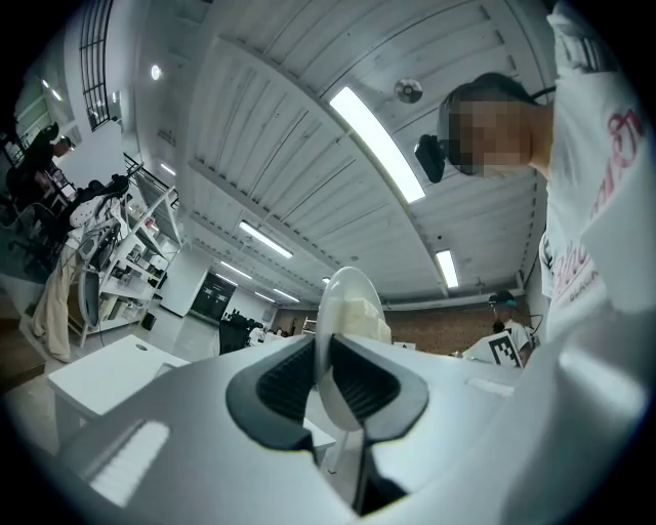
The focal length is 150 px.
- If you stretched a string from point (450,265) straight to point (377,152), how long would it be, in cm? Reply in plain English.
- Straight-line distance, point (450,265) to point (377,152): 185.1 centimetres.
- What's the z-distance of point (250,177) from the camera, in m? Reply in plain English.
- The distance between the lens and point (250,177) is 1.977 metres.
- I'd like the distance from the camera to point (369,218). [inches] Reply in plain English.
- Relative to the camera, point (369,218) sits at a depth of 82.1 inches.
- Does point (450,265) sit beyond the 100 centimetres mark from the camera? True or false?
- true
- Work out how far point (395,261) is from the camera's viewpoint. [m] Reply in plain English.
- In camera coordinates, point (395,261) has a depth of 2.722 metres.
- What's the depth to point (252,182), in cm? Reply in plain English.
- Looking through the camera, point (252,182) is about 203.8 centimetres away.
